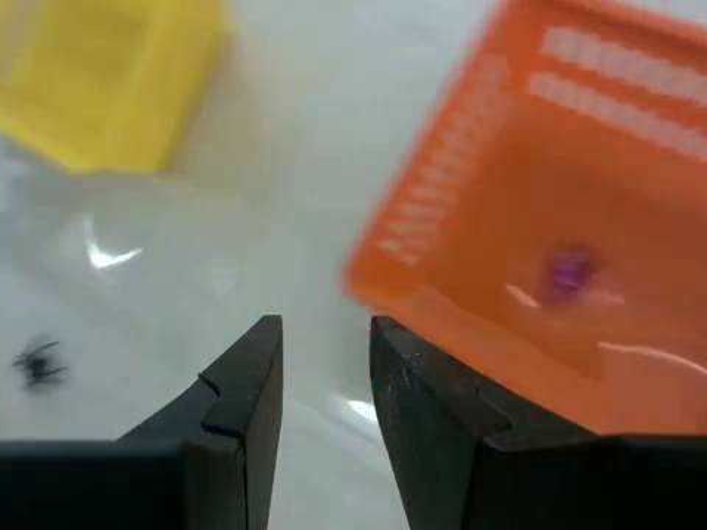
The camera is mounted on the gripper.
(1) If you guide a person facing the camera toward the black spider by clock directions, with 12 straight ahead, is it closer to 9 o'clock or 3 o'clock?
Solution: 3 o'clock
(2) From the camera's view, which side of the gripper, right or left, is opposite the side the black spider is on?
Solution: right
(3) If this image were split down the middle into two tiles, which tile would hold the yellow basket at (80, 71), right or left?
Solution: left
